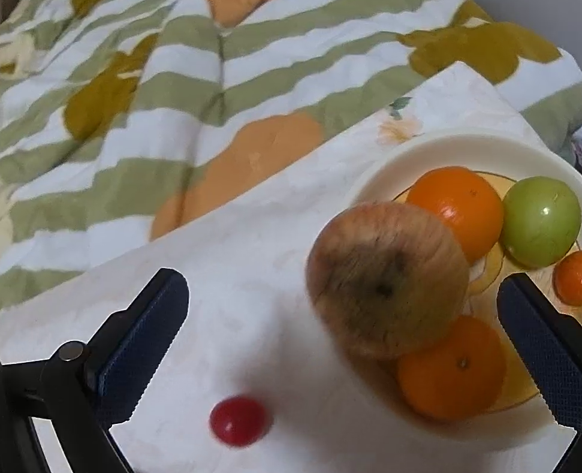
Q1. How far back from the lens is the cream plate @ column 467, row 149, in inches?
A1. 8.6 in

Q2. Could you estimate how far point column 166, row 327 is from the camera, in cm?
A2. 10.2 cm

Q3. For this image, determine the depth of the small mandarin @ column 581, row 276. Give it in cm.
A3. 17.1 cm

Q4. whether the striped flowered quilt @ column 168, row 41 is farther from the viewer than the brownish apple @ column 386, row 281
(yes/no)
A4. yes

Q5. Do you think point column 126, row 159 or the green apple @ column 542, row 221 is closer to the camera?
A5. the green apple @ column 542, row 221

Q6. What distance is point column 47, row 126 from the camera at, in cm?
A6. 51.5 cm

